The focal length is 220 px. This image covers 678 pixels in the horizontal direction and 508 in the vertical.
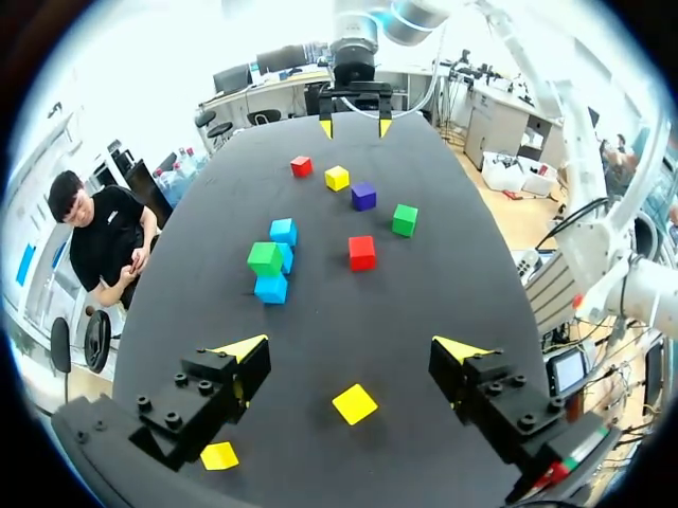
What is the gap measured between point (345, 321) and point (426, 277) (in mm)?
115

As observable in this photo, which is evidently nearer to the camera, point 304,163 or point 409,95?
point 304,163

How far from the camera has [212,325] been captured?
251 mm

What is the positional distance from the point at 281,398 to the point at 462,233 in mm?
332

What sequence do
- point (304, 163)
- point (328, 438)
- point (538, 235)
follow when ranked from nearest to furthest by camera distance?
point (328, 438)
point (304, 163)
point (538, 235)

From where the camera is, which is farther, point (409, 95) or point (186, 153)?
point (409, 95)

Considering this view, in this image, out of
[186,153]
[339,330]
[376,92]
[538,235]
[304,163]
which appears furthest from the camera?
[186,153]

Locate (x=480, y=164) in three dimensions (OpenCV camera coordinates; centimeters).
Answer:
(119.9, -86.1, 165.0)

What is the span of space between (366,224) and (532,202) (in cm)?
201.8

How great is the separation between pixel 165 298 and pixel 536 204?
237.3cm

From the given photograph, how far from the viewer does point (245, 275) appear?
0.295m

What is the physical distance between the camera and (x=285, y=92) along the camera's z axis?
2.256 metres

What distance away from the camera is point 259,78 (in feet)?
6.339

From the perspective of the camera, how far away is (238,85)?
1.928 metres

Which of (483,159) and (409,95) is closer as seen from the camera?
(483,159)

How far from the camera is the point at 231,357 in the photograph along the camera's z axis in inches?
2.70

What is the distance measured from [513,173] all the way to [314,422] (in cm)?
205.6

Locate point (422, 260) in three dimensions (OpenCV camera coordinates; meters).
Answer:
(0.098, 0.003, 0.288)

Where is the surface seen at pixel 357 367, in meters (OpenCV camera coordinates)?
(0.009, 0.116, 0.216)

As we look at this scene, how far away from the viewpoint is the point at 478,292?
0.829ft

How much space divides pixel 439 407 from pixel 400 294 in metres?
0.142

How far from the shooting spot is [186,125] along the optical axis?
179.3 cm

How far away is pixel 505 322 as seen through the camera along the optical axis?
0.224 m
